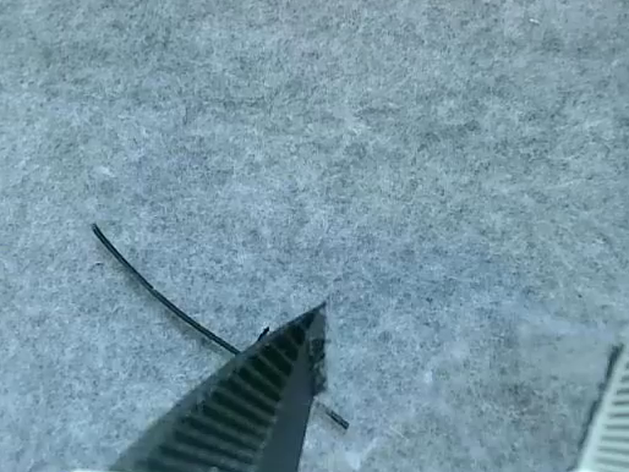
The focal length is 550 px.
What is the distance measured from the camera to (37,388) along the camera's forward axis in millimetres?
190

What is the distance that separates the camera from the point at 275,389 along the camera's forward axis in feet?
0.349

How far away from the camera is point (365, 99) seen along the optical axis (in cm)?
18.3

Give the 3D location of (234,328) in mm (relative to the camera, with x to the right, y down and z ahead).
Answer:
(-25, 29, 177)

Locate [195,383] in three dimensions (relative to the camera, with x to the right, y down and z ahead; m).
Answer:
(-0.037, 0.046, 0.176)

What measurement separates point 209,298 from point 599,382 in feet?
0.387

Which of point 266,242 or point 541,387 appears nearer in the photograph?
point 541,387

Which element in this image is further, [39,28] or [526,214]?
[39,28]

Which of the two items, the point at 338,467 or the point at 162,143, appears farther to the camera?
the point at 162,143

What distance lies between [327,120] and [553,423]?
0.115 m

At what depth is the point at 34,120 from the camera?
216 mm

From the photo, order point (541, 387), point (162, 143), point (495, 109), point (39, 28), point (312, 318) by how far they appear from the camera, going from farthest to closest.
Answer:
point (39, 28) → point (162, 143) → point (495, 109) → point (541, 387) → point (312, 318)

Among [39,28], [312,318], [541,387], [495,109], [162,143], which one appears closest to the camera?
[312,318]

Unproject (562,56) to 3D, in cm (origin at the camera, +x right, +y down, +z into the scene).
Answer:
(7.7, -5.6, 16.9)

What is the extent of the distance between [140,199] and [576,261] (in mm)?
143

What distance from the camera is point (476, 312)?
159 millimetres

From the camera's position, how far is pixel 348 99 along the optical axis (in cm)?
18.5

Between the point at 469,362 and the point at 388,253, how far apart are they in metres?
0.040

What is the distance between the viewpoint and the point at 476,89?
17.4 cm

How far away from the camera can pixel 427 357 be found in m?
0.159

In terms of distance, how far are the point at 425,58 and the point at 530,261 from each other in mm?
74

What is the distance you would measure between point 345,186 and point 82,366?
0.346ft

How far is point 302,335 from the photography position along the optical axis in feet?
0.400
